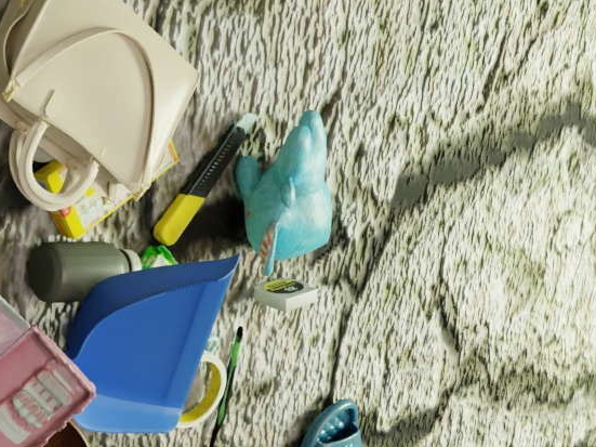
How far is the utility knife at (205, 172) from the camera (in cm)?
108.7
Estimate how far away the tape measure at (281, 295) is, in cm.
118.3
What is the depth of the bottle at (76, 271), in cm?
98.7
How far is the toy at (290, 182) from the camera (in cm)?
110.8
